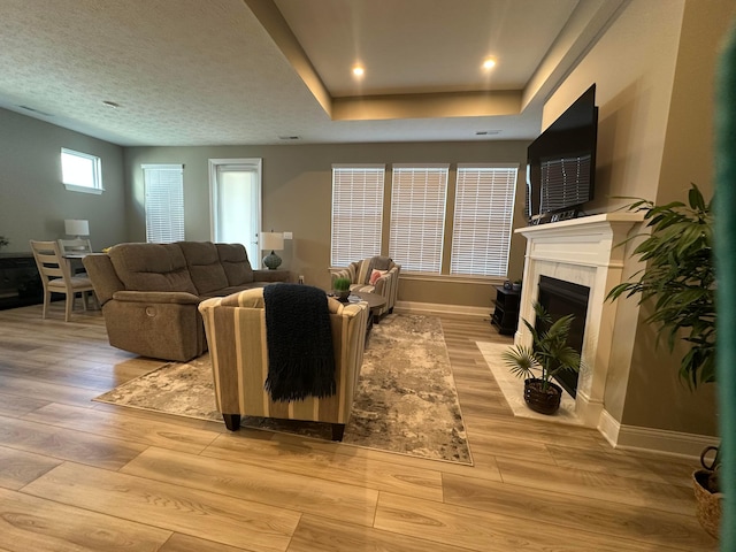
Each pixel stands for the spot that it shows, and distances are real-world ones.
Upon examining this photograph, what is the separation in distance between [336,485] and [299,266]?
4.27 m

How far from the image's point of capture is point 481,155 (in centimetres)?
465

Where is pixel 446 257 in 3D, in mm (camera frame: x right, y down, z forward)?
(1287, -310, 4957)

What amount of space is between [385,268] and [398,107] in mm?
2190

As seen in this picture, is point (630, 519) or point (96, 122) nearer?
point (630, 519)

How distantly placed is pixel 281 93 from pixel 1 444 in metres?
3.52

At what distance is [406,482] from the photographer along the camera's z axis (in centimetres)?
154

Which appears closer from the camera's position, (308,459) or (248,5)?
(308,459)

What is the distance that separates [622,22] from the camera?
6.64 feet

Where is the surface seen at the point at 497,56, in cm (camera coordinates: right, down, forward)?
(128, -217, 300)

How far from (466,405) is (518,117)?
341 centimetres

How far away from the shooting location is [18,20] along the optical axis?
91.4 inches

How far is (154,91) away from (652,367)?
5073 millimetres

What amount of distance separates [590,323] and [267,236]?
14.5 feet

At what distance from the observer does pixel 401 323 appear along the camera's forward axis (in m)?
4.22

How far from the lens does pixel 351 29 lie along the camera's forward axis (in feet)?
8.78

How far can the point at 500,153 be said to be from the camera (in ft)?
15.1

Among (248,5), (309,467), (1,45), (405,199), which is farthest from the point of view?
(405,199)

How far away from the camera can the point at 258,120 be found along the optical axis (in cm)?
410

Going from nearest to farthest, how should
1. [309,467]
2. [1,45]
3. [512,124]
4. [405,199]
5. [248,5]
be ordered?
[309,467]
[248,5]
[1,45]
[512,124]
[405,199]

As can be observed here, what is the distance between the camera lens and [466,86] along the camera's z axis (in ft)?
11.8

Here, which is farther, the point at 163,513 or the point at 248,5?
the point at 248,5

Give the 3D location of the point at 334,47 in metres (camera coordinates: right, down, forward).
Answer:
(-0.33, -2.21, 2.94)
